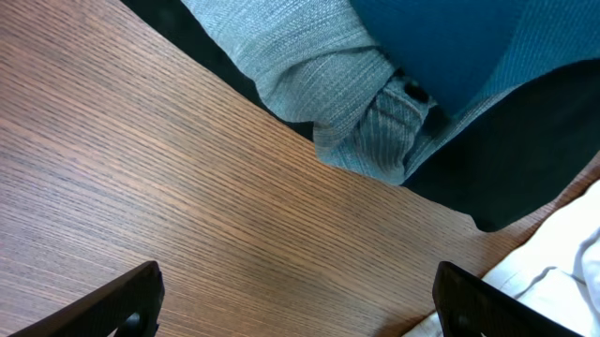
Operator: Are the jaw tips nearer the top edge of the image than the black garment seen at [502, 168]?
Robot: no
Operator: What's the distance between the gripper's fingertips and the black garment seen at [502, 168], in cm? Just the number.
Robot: 10.9
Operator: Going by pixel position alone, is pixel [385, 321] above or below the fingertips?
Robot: below
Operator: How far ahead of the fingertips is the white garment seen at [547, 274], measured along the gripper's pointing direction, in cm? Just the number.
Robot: 8.1
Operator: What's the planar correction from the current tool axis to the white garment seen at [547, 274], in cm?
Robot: right by 16.8, down by 8.2
